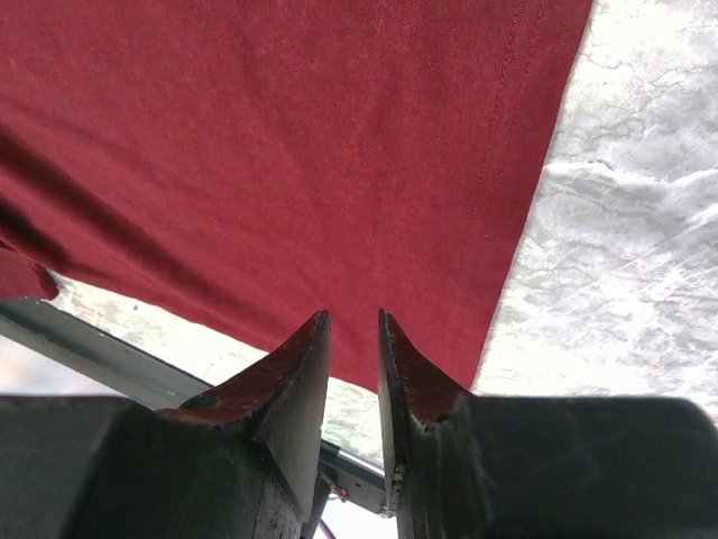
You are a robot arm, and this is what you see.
How far from the camera would you say the point at <360, 71> is? Answer in inches. Round it. Just the number.
6
How far from the camera would you say the point at <48, 316> is? Answer in inches. Round it. Just the number.
16
How far from the camera would you say the point at <114, 99> is? Answer in inches. Round it. Just the number.
8
How far from the camera would you say the point at <226, 96> is? Answer in inches. Round it. Just the number.
7
